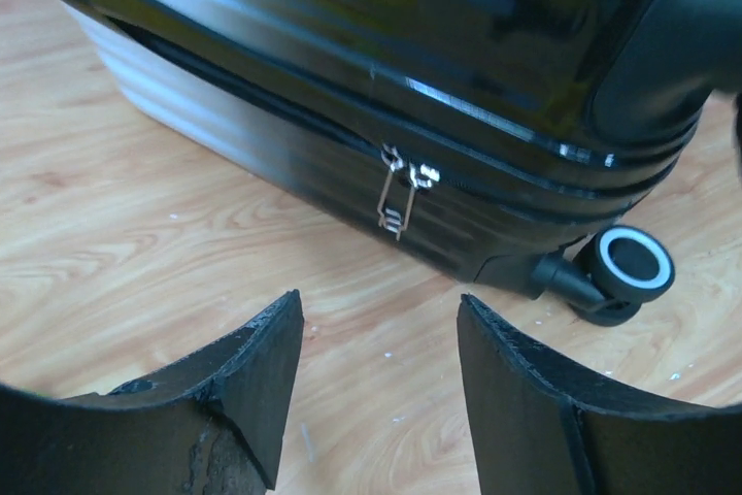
If the luggage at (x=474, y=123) were spun around to face directly toward the black wheel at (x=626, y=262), which side of the picture would it be facing, left or right?

right

In image coordinates where x increases rightward, what sign, negative or positive, does the horizontal displacement from the luggage to the black wheel have?

positive

With scissors working up from the picture's bottom, which of the luggage or the black wheel do they reach first?

the black wheel

